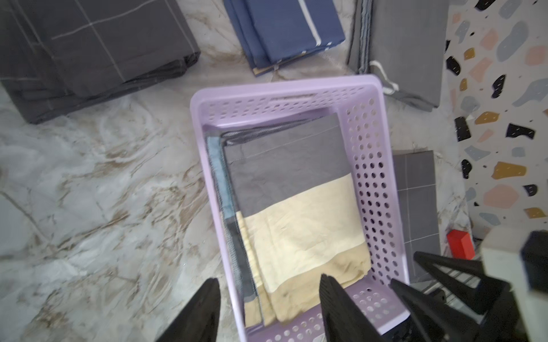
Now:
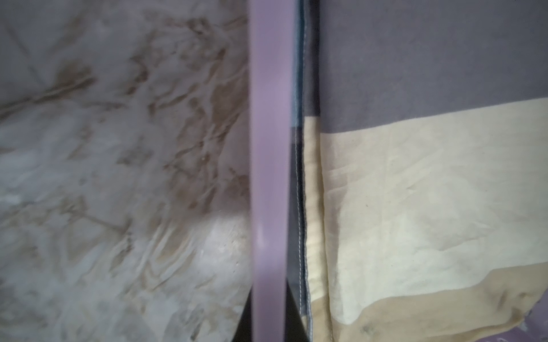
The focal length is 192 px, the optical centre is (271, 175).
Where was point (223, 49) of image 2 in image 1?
[184, 195]
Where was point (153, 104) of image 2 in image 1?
[153, 221]
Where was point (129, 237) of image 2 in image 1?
[138, 284]
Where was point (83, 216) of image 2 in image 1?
[116, 276]
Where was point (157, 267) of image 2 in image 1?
[151, 299]
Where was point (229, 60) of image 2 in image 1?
[186, 199]
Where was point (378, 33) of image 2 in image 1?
[240, 190]
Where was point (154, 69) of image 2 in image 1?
[154, 207]
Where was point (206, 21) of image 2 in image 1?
[177, 187]
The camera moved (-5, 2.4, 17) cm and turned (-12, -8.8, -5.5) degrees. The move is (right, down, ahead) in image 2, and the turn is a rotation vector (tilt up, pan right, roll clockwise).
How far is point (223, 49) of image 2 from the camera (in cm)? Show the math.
Match in image 1: (184, 195)
Lens distortion: small, but non-square pixels can throw off triangulation
Depth by eye ≈ 10.4 cm
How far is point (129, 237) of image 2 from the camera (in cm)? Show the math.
Match in image 1: (138, 284)
Lens distortion: small, but non-square pixels can throw off triangulation
Depth by eye ≈ 12.0 cm
